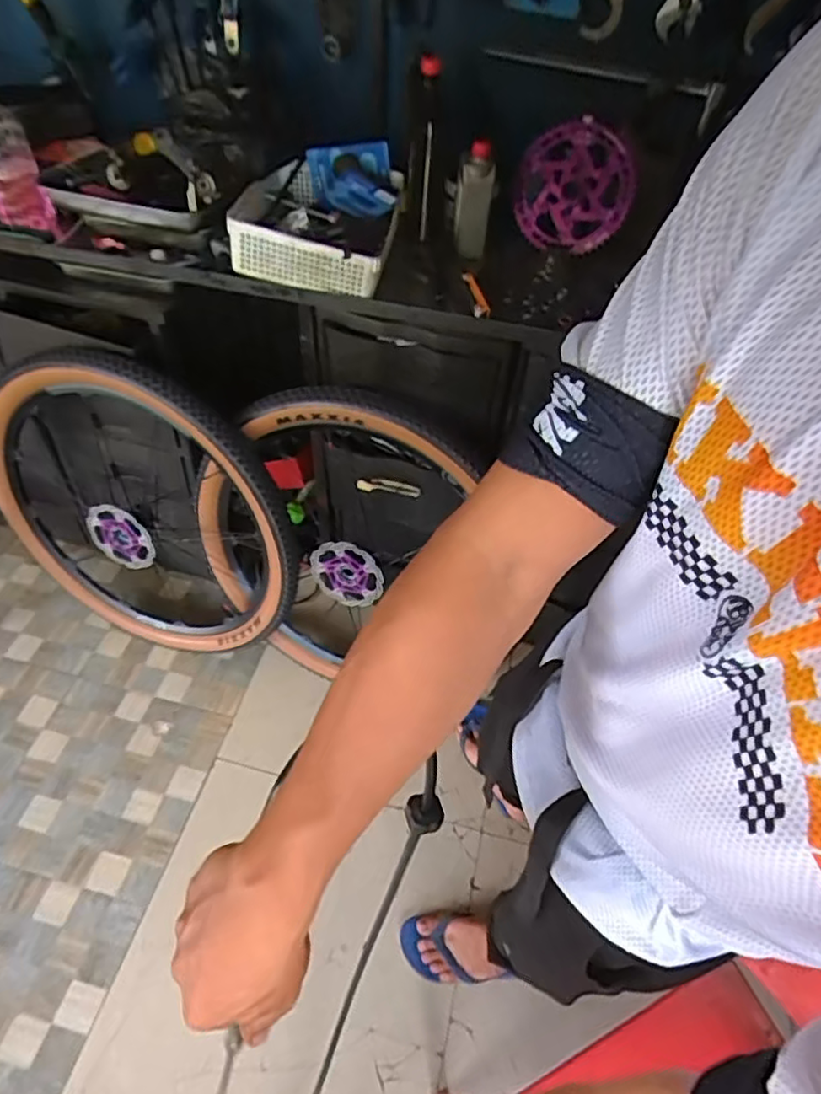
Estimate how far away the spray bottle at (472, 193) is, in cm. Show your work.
Opposite edges: (480, 139), (467, 261)
Real span: about 20.8 cm
Span in the image = sqrt((480 - 467)^2 + (261 - 139)^2) = 123 px
Focal length: about 630 px
Distance = focal length * real span / span in the image = 630 * 20.8 / 123 = 106.5 cm
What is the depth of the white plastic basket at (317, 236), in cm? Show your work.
Opposite edges: (225, 220), (398, 220)
Real span: about 29.5 cm
Span in the image = 398 - 225 = 173 px
Distance = focal length * real span / span in the image = 630 * 29.5 / 173 = 107.4 cm
